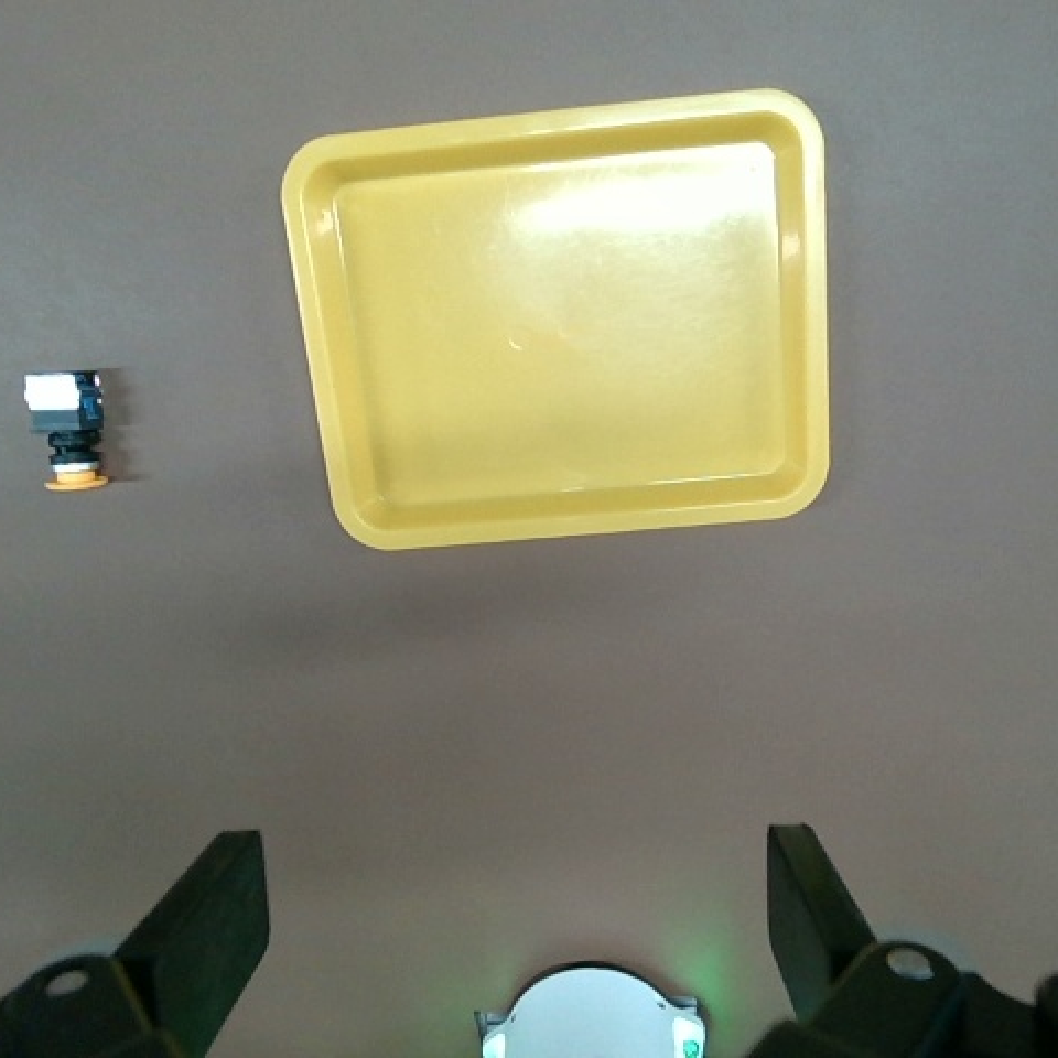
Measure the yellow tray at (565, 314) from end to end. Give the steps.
Physical size ≈ 33.0 cm
Endpoints: (309, 350), (824, 297)
Size in the image = √((824 - 309)² + (350 - 297)²) = 518 px
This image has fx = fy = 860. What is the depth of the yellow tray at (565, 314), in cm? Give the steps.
Depth = focal length × physical size / size in the image = 860 × 33.0 / 518 = 54.8 cm
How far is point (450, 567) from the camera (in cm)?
61.2
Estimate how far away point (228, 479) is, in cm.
60.2
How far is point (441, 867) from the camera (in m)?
0.683
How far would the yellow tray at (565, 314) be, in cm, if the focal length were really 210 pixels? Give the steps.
Depth = focal length × physical size / size in the image = 210 × 33.0 / 518 = 13.4 cm
